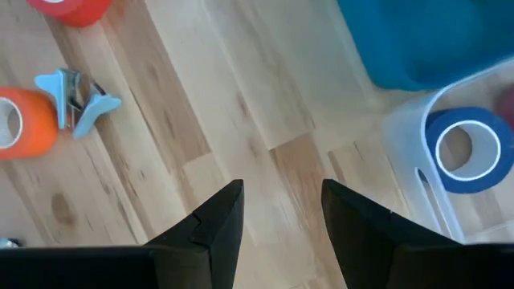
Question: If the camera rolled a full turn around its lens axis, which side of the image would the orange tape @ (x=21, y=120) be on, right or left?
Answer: left

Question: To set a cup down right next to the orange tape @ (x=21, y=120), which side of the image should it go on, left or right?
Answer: left

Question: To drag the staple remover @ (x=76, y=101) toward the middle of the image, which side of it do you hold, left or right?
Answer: right

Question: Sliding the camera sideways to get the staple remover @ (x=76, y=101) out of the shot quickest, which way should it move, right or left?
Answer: right

